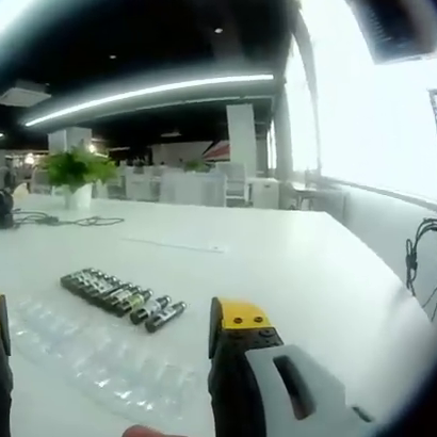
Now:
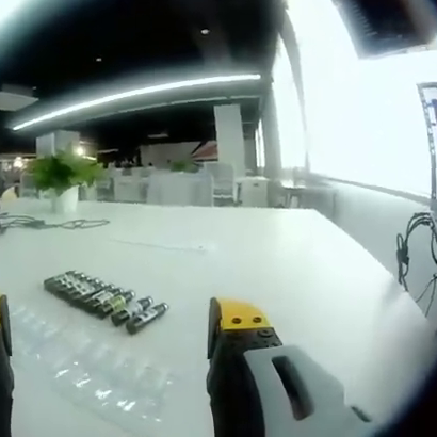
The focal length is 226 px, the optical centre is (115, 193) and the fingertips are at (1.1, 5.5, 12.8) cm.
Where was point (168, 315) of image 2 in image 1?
[186, 314]
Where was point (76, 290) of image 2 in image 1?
[94, 288]
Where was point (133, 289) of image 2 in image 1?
[151, 288]
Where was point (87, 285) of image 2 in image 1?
[105, 282]
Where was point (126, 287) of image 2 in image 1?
[144, 285]
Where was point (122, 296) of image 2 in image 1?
[140, 295]
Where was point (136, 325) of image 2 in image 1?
[155, 324]
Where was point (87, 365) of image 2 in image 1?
[107, 364]
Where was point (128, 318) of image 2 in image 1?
[147, 316]
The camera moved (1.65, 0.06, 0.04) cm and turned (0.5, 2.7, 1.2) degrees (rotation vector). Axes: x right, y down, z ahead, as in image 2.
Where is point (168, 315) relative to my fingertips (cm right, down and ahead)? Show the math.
Match in image 1: (186, 314)
Lens distortion: too large to triangulate
Estimated depth ≈ 27.5 cm
Right of the camera ≈ 7.3 cm
Down from the camera ≈ 16.9 cm
Offset = (right, down, depth) - fingertips = (7.3, 16.9, 27.5) - (1.1, 5.5, 12.8) = (6.2, 11.4, 14.7) cm
Is that point where the fingertips would close? no
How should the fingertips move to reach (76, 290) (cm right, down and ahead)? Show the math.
Match in image 1: (94, 288)
Lens distortion: small
Corrected for the turn = (94, 288) rotated by (-0.5, -2.7, -1.2) degrees = (85, 291)
Disparity in x = 85 - 76 = 9 px, too small to triangulate
Estimated depth ≈ 33.4 cm
Right of the camera ≈ -6.4 cm
Down from the camera ≈ 15.6 cm
Offset = (right, down, depth) - fingertips = (-6.4, 15.6, 33.4) - (1.1, 5.5, 12.8) = (-7.5, 10.1, 20.6) cm
Is that point where the fingertips would close? no
